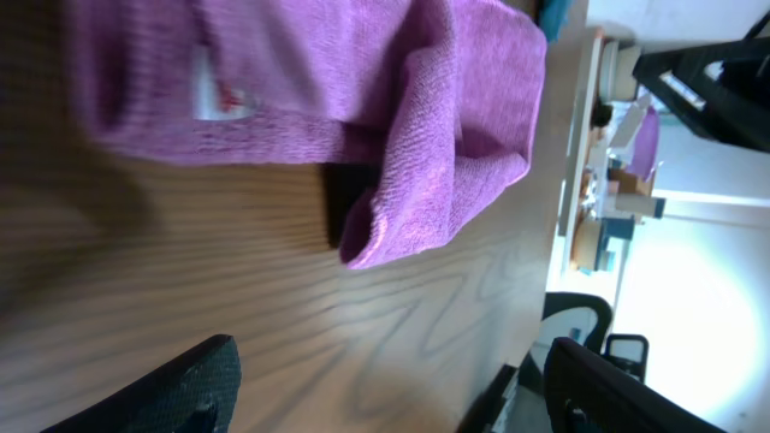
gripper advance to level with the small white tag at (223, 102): 5.1 cm
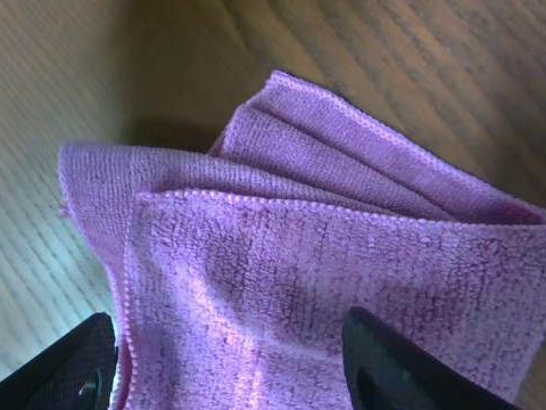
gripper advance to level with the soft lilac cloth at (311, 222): 5.2 cm
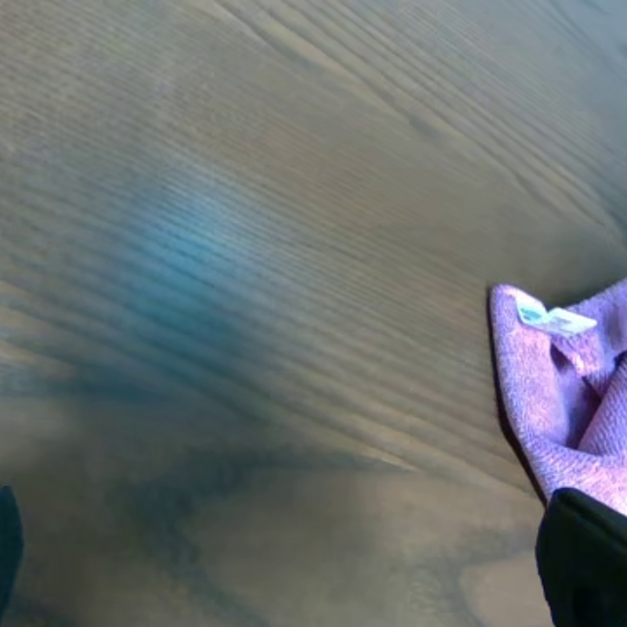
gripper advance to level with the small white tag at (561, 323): 17.2 cm
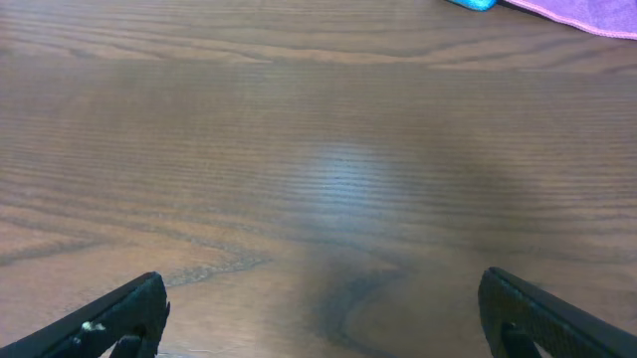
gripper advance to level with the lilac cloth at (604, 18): 26.0 cm
